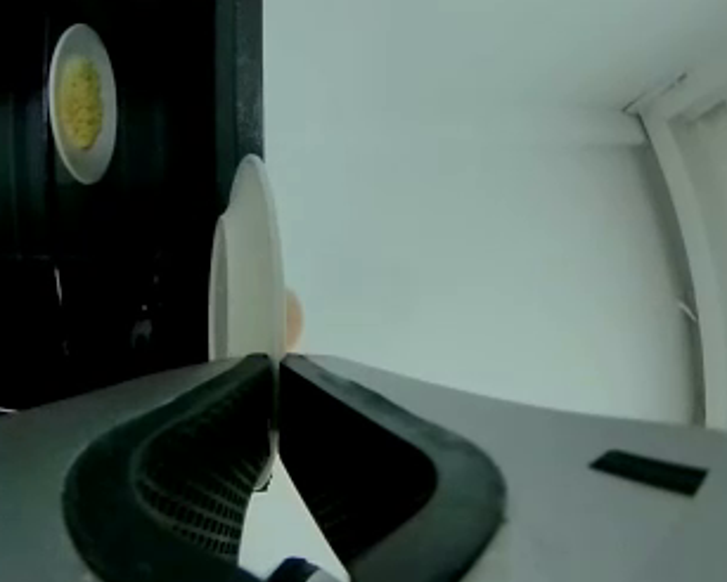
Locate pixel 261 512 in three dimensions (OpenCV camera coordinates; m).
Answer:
(-0.229, 0.585, 0.887)

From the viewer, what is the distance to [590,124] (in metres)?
1.347

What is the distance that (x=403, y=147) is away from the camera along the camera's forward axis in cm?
103.3

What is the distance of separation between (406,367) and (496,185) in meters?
0.635

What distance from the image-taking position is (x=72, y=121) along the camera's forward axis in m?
0.210

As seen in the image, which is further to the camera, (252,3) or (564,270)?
(564,270)

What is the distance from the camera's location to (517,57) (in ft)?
3.003

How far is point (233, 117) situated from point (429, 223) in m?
0.904

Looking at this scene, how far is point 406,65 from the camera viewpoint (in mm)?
855

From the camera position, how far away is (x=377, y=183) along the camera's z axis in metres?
1.007

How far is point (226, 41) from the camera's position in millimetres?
181

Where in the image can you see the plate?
(249, 249)

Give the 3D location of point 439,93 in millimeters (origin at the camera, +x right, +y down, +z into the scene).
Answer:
(264, -597, 1018)

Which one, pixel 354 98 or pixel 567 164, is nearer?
pixel 354 98

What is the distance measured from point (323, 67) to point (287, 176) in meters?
0.313

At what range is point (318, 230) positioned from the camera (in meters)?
0.953

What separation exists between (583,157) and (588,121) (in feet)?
0.625

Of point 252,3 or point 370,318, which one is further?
point 370,318
